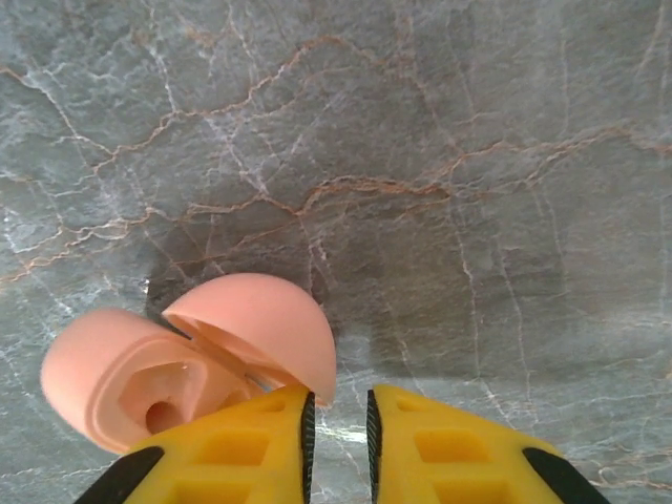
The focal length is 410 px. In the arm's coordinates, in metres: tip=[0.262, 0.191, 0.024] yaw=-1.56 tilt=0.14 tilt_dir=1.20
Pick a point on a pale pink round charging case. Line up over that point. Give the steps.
Pale pink round charging case: at (124, 378)
Spot straight below the gripper: (346, 373)
Gap right in the picture ≈ -0.040 m
Gap up in the picture ≈ 0.016 m
Picture right, in the arm's axes = (cos(yaw), sin(yaw)) = (cos(-1.56), sin(-1.56)) = (0.011, -1.000)
Picture up, in the arm's axes = (-sin(yaw), cos(yaw)) = (1.000, 0.011)
Move = gap right * picture right + gap up * picture up = -0.040 * (0.011, -1.000) + 0.016 * (1.000, 0.011) = (0.016, 0.040) m
New position = tip + move = (0.262, 0.191) + (0.016, 0.040) = (0.278, 0.231) m
Length of the move = sqrt(0.016^2 + 0.040^2) = 0.043 m
Lined up before moving (within 0.02 m)? 0.043 >= 0.02, so no
